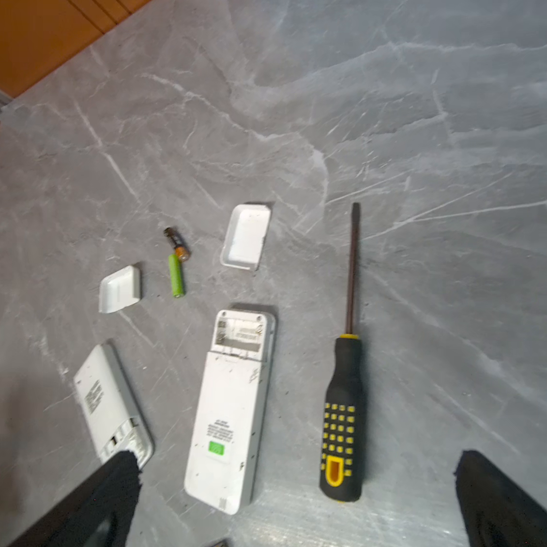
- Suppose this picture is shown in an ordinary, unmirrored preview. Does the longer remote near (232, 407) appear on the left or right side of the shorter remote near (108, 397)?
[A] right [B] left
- [A] right
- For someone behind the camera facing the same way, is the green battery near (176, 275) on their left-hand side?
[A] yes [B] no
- [A] yes
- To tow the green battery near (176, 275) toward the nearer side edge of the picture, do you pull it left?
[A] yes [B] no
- [A] yes
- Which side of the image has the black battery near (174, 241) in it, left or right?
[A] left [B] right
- [A] left
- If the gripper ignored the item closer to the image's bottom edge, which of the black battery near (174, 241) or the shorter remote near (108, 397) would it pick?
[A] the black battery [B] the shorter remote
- [A] the black battery
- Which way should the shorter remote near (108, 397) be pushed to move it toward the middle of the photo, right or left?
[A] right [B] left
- [A] right
